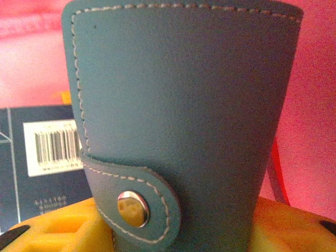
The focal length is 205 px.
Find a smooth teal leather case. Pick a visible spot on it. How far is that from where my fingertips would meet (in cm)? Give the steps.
Where the fingertips would meet: at (173, 201), depth ≈ 9.4 cm
Smooth teal leather case: at (184, 105), depth ≈ 5.3 cm
Forward = object depth - fingertip depth = 5.3 - 9.4 = -4.1 cm
Right of the fingertips ≈ 0.2 cm
Down from the fingertips ≈ -4.0 cm
Distance = sqrt(forward^2 + right^2 + down^2) = sqrt((-4.1)^2 + 0.2^2 + (-4.0)^2) = 5.7 cm
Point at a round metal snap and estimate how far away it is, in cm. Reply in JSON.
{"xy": [133, 209], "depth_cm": 5.9}
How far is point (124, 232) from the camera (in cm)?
6.5
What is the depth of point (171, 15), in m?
0.046
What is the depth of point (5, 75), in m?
0.163
